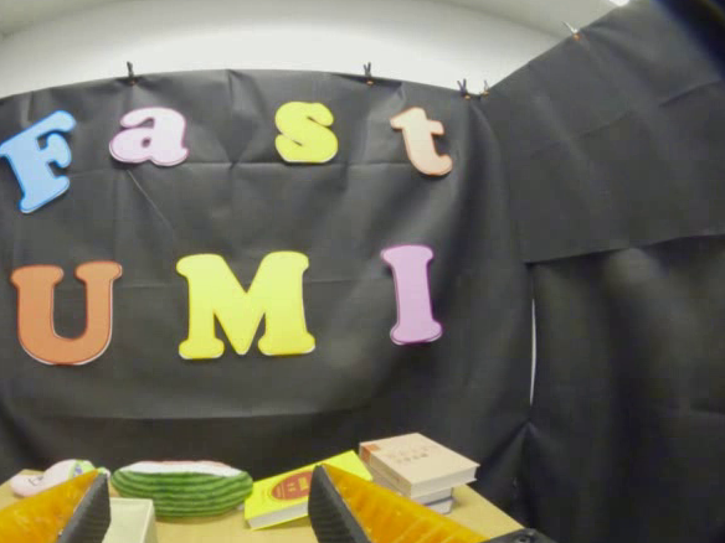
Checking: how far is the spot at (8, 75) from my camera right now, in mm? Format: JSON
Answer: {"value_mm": 1003}
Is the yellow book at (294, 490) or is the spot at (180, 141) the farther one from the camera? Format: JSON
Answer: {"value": "spot at (180, 141)"}
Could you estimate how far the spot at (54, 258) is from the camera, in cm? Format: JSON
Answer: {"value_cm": 86.2}
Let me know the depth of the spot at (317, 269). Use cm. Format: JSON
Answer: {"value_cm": 109.3}
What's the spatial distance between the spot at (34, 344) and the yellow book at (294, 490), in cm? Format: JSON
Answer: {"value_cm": 82.7}
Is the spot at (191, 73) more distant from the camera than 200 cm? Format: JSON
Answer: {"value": false}
